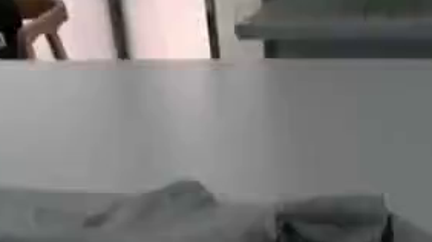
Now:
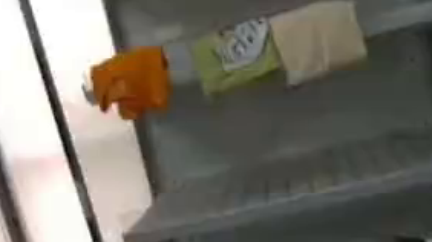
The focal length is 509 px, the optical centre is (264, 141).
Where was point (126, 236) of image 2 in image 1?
[237, 28]
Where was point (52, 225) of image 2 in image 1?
[153, 17]
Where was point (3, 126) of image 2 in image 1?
out of view
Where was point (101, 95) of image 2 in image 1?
out of view
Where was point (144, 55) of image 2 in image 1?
out of view
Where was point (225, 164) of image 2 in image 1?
out of view
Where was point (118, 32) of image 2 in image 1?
out of view
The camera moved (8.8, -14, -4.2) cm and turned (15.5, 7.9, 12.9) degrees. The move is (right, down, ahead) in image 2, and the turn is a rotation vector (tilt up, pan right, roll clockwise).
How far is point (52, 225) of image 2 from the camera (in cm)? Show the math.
Match in image 1: (153, 17)
Lens distortion: small
Corrected for the turn = (153, 17) rotated by (-15.5, -7.9, -12.9) degrees = (70, 190)
Shift in y = 190 - 225 = -35 px
Pixels from centre = 190 - 141 = 49 px
Depth = (focal length * move down - pixels from centre * move ahead) / shift = (509 * (-14) - 49 * (-4.2)) / (-35) = (-7126 - (-205.8)) / (-35) = -6920.2 / (-35) = 197.7 cm
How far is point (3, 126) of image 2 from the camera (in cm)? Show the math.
Match in image 1: out of view, so can't triangulate
Depth ≈ 190.8 cm
